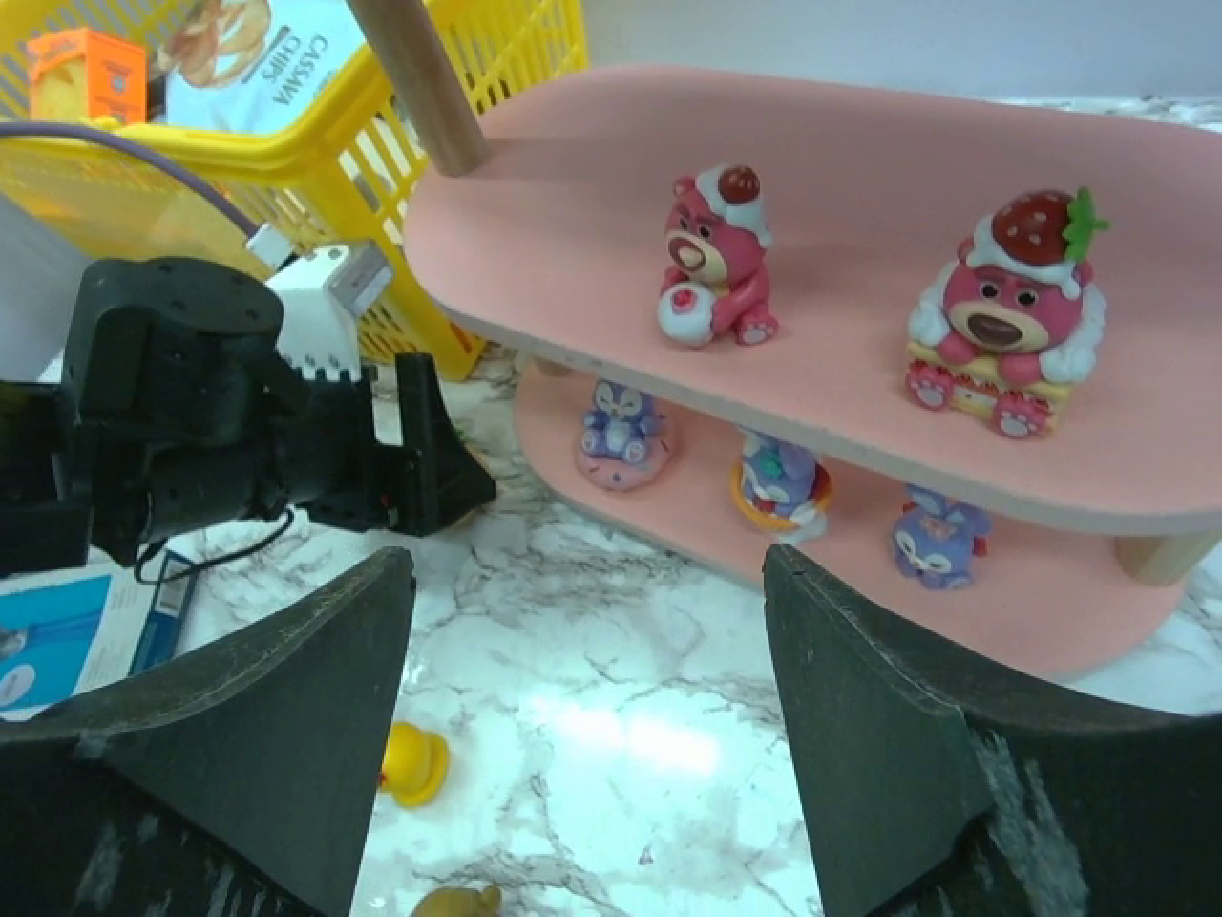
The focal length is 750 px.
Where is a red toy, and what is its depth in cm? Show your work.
Position in the image: (715, 287)
Endpoints: (706, 173), (719, 333)
Apparent size = √((719 - 706)² + (333 - 173)²) = 161 px
Physical size ≈ 5.4 cm
Distance = focal length · physical size / apparent size = 750 · 5.4 / 161 = 25.2 cm
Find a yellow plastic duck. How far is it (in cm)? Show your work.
Position in the image: (413, 763)
Endpoints: (404, 806), (423, 730)
Apparent size = √((423 - 404)² + (806 - 730)²) = 78 px
Physical size ≈ 4.3 cm
Distance = focal length · physical size / apparent size = 750 · 4.3 / 78 = 41.3 cm
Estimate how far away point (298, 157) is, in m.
0.35
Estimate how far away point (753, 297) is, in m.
0.26
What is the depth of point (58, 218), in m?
0.59
